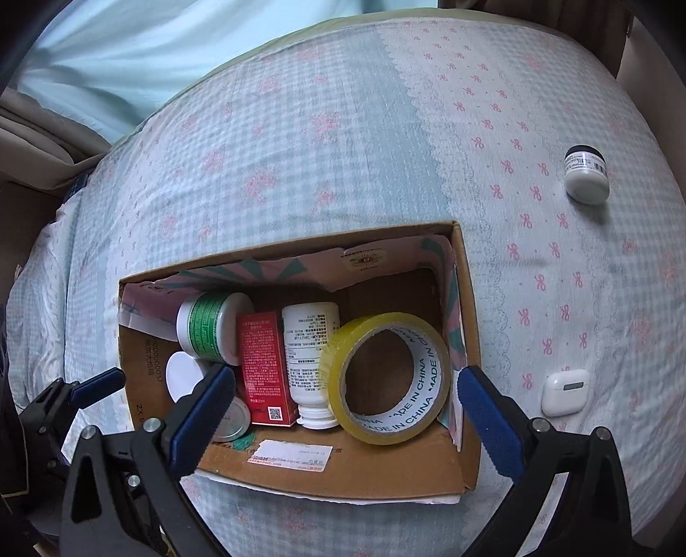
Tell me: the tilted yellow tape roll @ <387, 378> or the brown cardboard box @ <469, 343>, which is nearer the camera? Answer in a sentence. That's the brown cardboard box.
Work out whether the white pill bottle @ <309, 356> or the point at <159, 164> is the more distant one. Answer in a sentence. The point at <159, 164> is further away.
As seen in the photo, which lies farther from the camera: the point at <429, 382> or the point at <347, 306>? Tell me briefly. The point at <347, 306>, I'd say.
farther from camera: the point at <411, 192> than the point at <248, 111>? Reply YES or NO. NO
